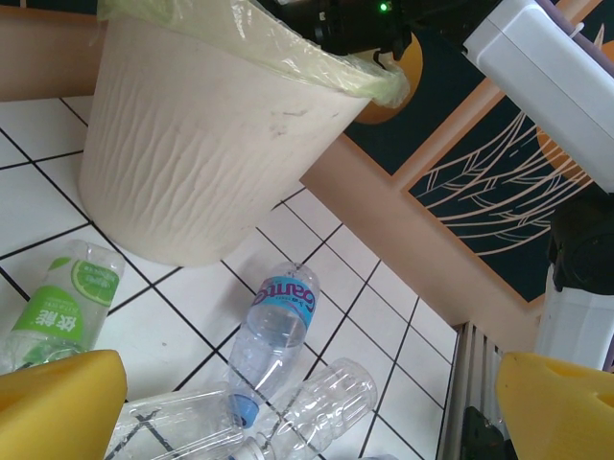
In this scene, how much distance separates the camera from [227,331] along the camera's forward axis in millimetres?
433

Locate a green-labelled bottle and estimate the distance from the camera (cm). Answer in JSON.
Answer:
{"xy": [67, 307], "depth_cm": 29.6}

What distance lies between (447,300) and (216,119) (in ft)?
2.093

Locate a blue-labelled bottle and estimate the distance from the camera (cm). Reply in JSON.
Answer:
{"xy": [278, 316], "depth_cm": 40.4}

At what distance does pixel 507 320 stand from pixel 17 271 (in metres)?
0.780

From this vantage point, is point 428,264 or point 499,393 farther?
point 428,264

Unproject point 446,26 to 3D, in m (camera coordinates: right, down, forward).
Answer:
(0.114, -0.167, 0.304)

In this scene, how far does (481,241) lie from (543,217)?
0.358 ft

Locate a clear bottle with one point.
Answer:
[331, 402]

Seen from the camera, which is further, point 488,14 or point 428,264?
point 428,264

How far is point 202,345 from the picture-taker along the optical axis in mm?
404

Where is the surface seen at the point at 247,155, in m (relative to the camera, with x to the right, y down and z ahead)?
(-0.050, -0.066, 0.326)

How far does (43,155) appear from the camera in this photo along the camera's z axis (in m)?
0.443

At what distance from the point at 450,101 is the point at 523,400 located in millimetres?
639

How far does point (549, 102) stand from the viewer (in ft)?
0.984

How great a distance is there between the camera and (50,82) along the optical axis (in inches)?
19.72

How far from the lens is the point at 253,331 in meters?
0.402

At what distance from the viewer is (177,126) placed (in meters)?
0.317

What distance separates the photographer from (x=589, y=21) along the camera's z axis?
52.4cm

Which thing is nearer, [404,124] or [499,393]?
[499,393]
